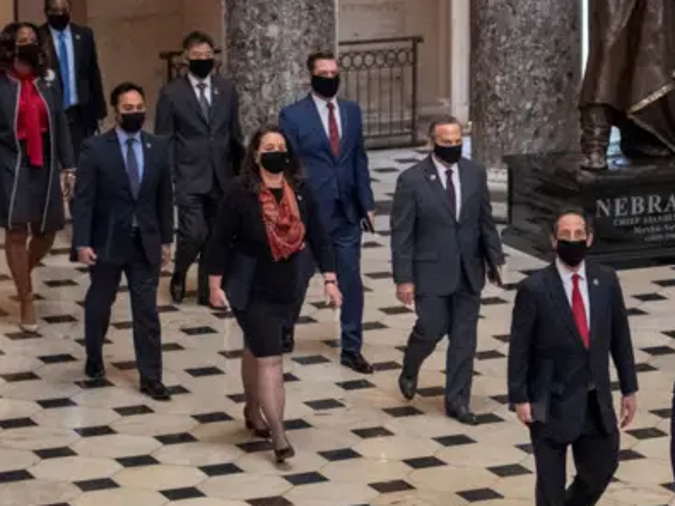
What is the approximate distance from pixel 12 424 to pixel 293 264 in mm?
1787

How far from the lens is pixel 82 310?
13.4 metres

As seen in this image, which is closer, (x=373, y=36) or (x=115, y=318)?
(x=115, y=318)

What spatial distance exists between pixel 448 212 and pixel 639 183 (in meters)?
3.72

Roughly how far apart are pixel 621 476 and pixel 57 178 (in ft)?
12.8

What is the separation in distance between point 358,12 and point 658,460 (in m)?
8.52

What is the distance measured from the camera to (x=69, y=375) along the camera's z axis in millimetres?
12043

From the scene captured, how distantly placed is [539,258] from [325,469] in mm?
4418

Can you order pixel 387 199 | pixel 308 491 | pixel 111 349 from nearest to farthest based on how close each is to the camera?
pixel 308 491
pixel 111 349
pixel 387 199

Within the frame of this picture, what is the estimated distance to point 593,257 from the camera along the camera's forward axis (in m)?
14.3

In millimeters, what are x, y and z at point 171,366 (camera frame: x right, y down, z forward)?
(-860, 589, 12222)

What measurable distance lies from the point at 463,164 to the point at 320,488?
1.71 metres

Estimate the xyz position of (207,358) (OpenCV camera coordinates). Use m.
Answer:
(-0.68, 0.55, 12.37)

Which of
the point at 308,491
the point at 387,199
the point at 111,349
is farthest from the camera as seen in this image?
the point at 387,199

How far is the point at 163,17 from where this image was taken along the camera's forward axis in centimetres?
1856

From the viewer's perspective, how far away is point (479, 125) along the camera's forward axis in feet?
51.7

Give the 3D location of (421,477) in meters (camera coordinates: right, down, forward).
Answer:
(0.37, 1.00, 10.41)

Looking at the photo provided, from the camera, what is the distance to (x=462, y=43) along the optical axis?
62.0 feet

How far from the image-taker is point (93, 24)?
722 inches

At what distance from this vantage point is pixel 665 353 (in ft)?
40.7

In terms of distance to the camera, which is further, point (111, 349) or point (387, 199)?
point (387, 199)

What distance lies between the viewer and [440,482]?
33.9ft

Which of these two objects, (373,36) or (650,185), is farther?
(373,36)
